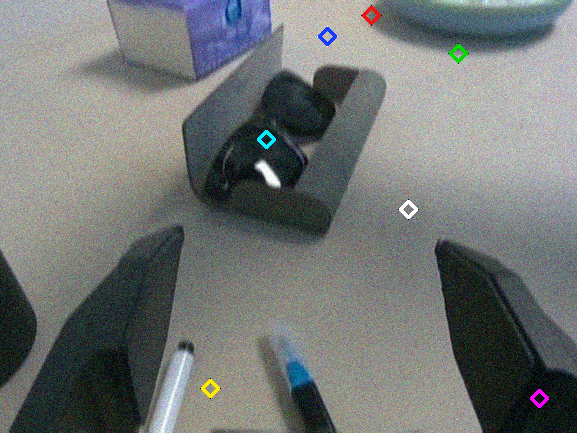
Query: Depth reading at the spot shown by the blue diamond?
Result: 47.2 centimetres
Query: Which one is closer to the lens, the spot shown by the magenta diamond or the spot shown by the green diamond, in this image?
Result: The spot shown by the magenta diamond
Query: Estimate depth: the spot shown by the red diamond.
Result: 51.4 centimetres
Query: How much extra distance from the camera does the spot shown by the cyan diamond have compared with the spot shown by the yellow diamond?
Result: 9.3 centimetres
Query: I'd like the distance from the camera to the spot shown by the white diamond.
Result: 27.9 centimetres
